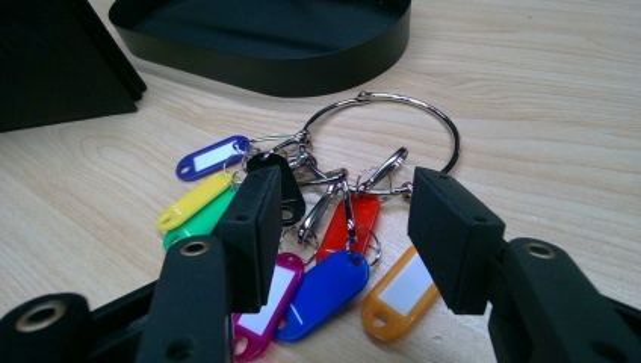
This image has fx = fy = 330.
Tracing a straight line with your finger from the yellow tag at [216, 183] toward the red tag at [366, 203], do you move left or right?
right
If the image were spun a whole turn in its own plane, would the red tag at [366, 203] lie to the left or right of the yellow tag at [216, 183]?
right
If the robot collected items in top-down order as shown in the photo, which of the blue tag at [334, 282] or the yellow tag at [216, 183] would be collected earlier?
the yellow tag
